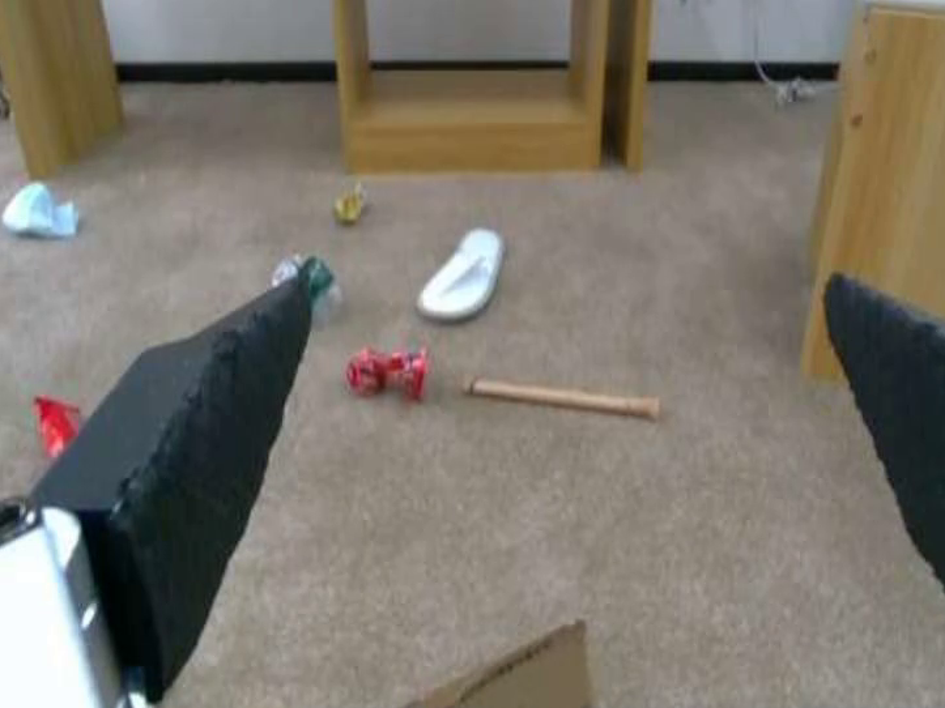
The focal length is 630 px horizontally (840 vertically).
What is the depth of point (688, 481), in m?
0.76
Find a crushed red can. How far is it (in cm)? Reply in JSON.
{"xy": [386, 370], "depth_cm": 84.7}
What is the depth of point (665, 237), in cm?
122.3
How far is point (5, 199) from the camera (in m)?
1.30
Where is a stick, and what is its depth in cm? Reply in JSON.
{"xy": [562, 397], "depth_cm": 84.9}
